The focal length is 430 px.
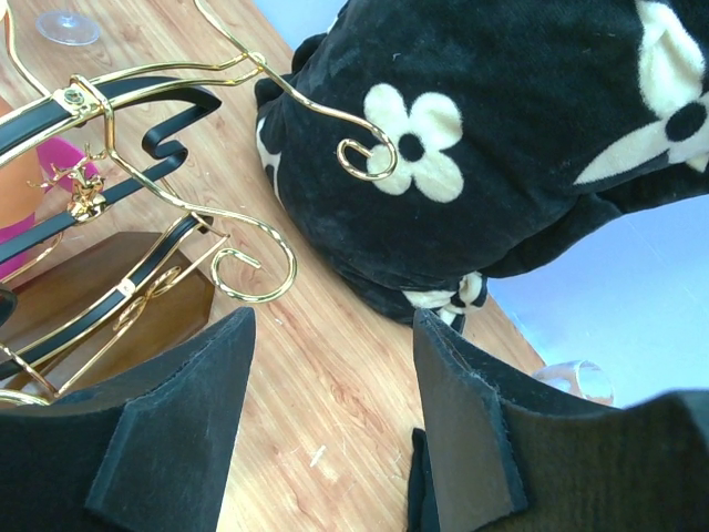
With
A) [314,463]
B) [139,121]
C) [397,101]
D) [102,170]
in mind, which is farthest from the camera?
[139,121]

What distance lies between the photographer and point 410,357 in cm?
58.2

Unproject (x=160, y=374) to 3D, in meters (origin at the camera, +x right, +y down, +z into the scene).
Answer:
(-0.040, 0.023, 0.089)

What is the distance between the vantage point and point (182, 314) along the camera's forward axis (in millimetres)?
452

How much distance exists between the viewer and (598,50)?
279 millimetres

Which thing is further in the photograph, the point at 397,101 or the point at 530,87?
the point at 397,101

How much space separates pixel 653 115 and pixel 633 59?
4.9cm

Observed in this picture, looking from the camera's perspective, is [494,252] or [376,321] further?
[376,321]

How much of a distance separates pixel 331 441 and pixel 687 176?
431 millimetres

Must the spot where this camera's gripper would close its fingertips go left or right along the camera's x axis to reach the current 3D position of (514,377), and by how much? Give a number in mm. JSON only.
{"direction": "right", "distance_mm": 40}

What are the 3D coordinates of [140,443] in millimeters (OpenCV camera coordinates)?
(-34, 29, 69)

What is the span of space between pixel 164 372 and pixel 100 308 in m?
0.369

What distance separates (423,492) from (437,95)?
412mm

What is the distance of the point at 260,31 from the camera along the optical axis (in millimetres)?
777

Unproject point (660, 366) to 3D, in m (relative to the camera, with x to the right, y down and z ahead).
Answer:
(0.437, 0.146, 0.601)

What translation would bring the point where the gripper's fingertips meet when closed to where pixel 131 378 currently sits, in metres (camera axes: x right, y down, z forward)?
(-0.038, 0.004, -0.063)

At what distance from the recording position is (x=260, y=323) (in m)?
0.503

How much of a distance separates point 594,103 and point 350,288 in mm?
354

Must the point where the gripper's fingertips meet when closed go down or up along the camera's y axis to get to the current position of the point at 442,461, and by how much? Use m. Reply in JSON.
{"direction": "down", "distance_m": 0.029}

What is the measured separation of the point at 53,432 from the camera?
0.049m

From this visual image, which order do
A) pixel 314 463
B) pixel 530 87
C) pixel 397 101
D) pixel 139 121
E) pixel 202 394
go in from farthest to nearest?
pixel 139 121, pixel 314 463, pixel 397 101, pixel 530 87, pixel 202 394

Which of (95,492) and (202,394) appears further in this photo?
(202,394)

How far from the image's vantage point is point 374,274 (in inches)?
19.64

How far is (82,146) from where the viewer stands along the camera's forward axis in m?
0.504

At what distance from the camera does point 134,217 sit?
0.493 metres

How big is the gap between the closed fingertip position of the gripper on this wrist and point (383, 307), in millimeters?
415

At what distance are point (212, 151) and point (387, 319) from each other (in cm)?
33.5
